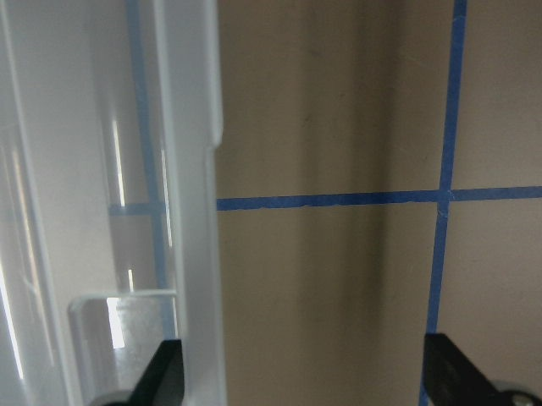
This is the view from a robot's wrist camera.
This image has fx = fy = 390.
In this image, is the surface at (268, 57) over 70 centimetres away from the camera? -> No
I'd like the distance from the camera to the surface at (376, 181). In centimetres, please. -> Roughly 32.1 centimetres
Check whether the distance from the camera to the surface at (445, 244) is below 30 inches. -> Yes
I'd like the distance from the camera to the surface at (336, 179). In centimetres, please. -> Roughly 31.9 centimetres
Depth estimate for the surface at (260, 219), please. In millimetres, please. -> Roughly 325 millimetres
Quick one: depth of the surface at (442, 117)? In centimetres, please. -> Roughly 31.0 centimetres
